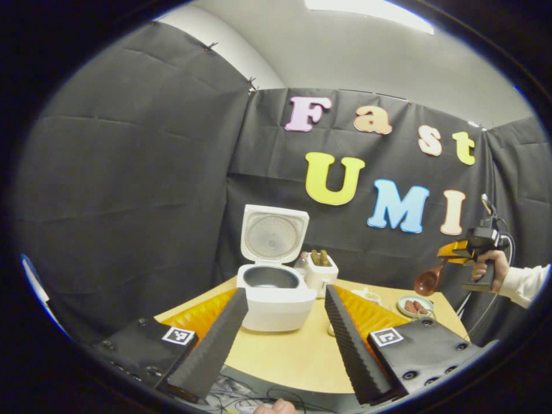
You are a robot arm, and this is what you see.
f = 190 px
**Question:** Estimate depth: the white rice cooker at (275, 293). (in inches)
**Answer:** Approximately 19.3 in.

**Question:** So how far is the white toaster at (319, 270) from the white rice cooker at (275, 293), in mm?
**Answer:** Estimated: 317 mm.

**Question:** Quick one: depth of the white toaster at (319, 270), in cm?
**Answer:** Somewhere near 73.9 cm.

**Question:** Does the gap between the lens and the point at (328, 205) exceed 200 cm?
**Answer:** No.

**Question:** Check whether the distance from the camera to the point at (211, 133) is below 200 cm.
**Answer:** Yes.

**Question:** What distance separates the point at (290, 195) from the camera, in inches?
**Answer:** Around 44.8 in.

